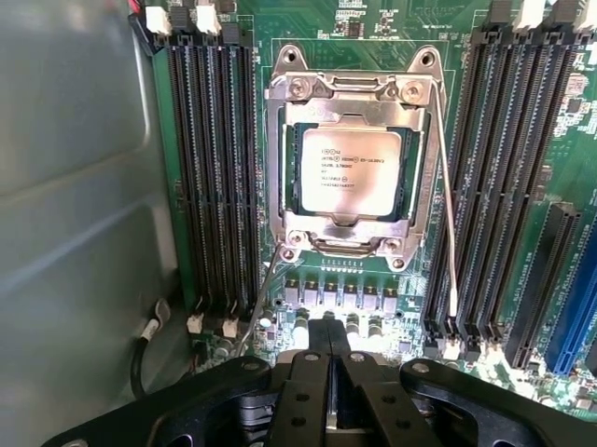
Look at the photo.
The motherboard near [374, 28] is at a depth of 5.7 in.
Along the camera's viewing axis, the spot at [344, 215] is 6.8 in out.
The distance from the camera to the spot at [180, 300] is 8.5 in.
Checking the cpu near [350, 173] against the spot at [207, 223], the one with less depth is the cpu near [350, 173].
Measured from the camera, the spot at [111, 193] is 5.9 in away.
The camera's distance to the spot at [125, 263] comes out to 6.5 in.
